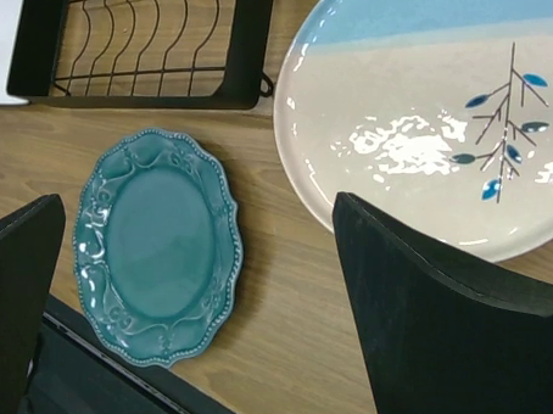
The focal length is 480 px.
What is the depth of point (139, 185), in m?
0.453
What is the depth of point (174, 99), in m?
0.365
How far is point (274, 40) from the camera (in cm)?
39.3
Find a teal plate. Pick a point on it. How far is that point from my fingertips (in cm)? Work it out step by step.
Where the fingertips would meet: at (195, 204), depth ≈ 14.9 cm
Teal plate: at (156, 233), depth ≈ 43.4 cm
Forward = object depth - fingertip depth = 43.4 - 14.9 = 28.5 cm
Right of the fingertips ≈ -4.7 cm
Down from the fingertips ≈ 6.4 cm
Straight-line distance = √(forward² + right² + down²) = √(28.5² + (-4.7)² + 6.4²) = 29.6 cm
